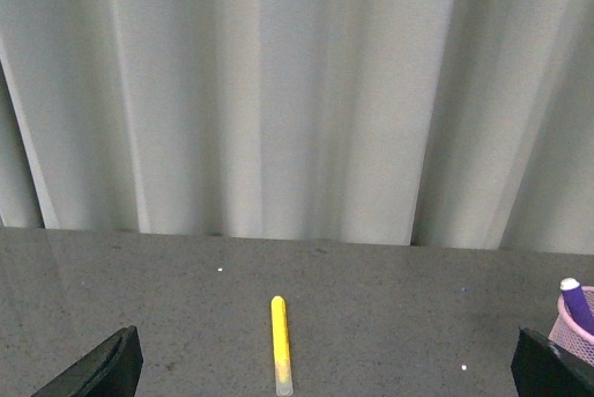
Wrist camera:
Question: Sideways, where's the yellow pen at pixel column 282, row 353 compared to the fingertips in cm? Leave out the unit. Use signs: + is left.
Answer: +0.6

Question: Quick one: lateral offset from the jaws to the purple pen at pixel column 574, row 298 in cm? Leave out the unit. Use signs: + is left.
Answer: -24.7

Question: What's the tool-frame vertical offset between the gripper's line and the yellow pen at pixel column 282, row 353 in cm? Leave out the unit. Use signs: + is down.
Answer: +24.9

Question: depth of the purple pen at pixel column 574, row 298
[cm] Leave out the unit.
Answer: 39.6

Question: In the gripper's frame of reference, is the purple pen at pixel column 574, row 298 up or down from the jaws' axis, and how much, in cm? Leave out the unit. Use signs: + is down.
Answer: +16.4

